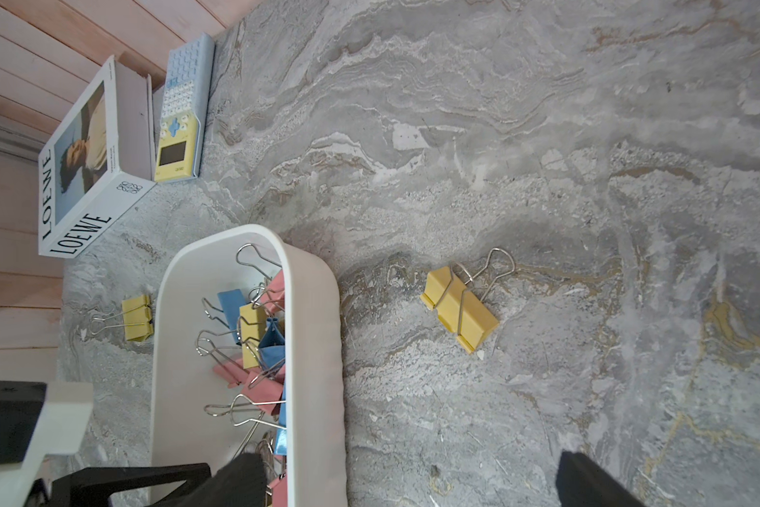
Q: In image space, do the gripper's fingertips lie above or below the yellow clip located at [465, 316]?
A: Below.
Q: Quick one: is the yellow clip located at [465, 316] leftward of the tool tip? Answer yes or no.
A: No.
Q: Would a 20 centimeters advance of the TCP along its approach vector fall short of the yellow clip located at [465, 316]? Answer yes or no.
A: No.
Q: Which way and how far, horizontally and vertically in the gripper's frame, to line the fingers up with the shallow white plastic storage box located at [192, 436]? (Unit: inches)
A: 7.7 inches left, then 5.9 inches down.
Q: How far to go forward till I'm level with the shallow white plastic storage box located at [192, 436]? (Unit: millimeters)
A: About 134 millimeters.
